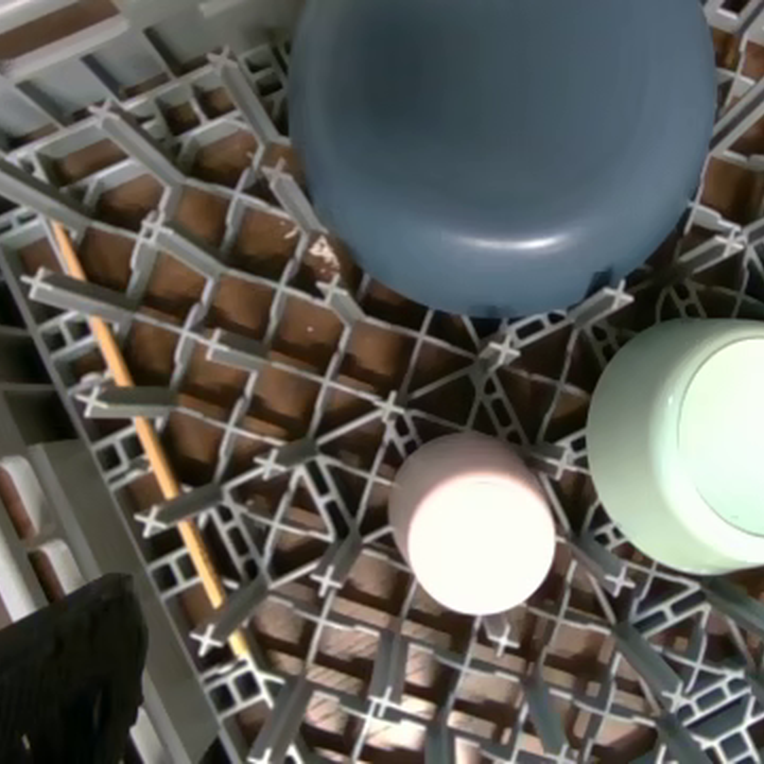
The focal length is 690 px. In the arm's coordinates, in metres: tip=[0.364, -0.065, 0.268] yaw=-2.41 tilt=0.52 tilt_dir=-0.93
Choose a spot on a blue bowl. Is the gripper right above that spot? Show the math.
Blue bowl: at (501, 117)
Where the gripper would land: (448, 510)
Gap right in the image ≈ 0.020 m
Gap up in the image ≈ 0.157 m
Image right, in the arm's axes = (cos(yaw), sin(yaw)) = (cos(-2.41), sin(-2.41)) = (-0.744, -0.668)
Image up, in the arm's axes = (-sin(yaw), cos(yaw)) = (0.668, -0.744)
Move = gap right · image right + gap up · image up = 0.020 · (-0.744, -0.668) + 0.157 · (0.668, -0.744) = (0.090, -0.130) m
Target = tip + move = (0.364, -0.065) + (0.090, -0.130) = (0.454, -0.195) m
Length of the move = √(0.090² + (-0.130)²) = 0.158 m
Lined up (within 0.02 m)? 0.158 ≥ 0.02, so no
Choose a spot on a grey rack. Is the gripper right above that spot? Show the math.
Grey rack: at (35, 105)
Where the gripper would land: (448, 510)
Gap right in the image ≈ -0.201 m
Gap up in the image ≈ 0.187 m
Image right, in the arm's axes = (cos(yaw), sin(yaw)) = (cos(-2.41), sin(-2.41)) = (-0.744, -0.668)
Image up, in the arm's axes = (-sin(yaw), cos(yaw)) = (0.668, -0.744)
Move = gap right · image right + gap up · image up = -0.201 · (-0.744, -0.668) + 0.187 · (0.668, -0.744) = (0.274, -0.005) m
Target = tip + move = (0.364, -0.065) + (0.274, -0.005) = (0.638, -0.070) m
Length of the move = √(0.274² + (-0.005)²) = 0.274 m
Lined up (within 0.02 m)? 0.274 ≥ 0.02, so no
